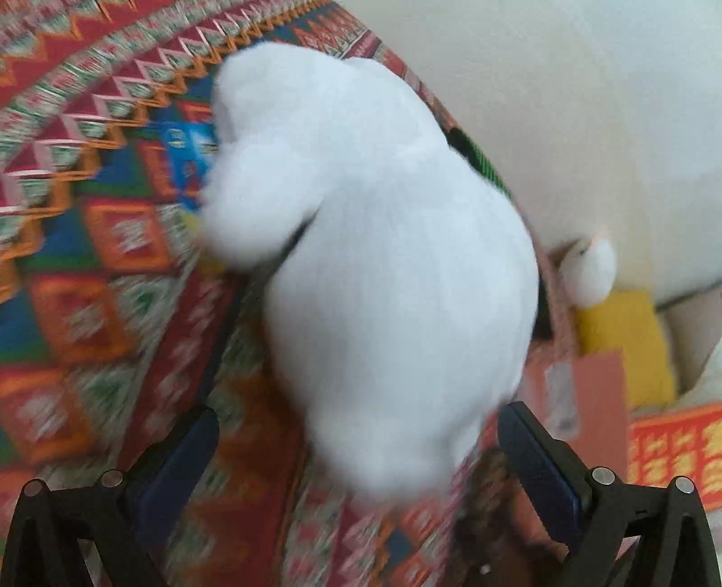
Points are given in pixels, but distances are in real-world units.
the spot at x=545, y=170–the spot at x=470, y=96 distance - 25.7 cm
the spot at x=500, y=136 distance from the spot at x=517, y=121 - 5.8 cm
depth to the spot at x=516, y=160 - 51.1 cm
the spot at x=564, y=226 behind the spot at x=517, y=121 (depth) - 17.8 cm
